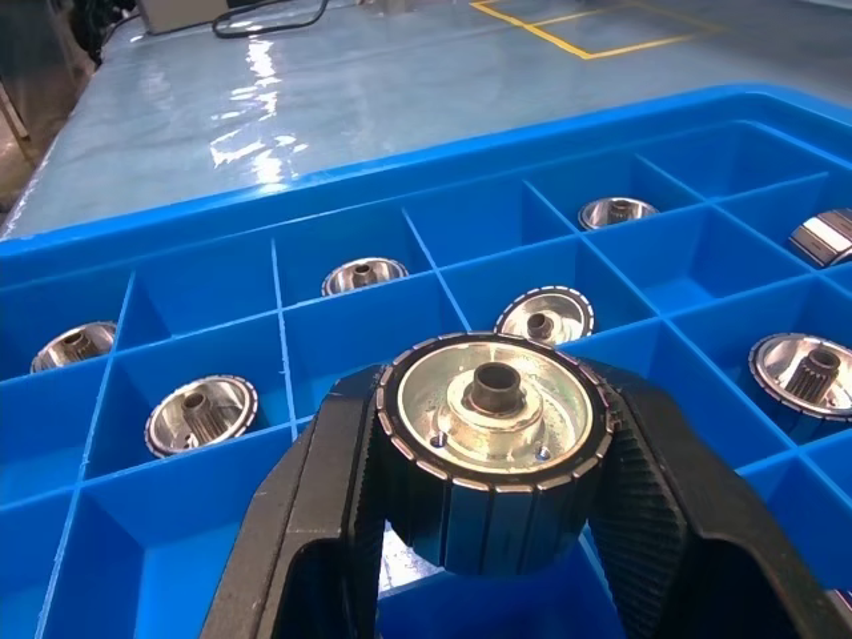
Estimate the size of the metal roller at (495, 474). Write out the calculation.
Real span ≈ 3.8 cm
Edge pixels: (495, 334), (495, 574)
Apparent span = 574 − 334 = 240 px
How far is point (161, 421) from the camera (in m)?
0.165
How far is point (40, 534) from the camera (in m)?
0.138
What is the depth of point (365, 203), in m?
0.213
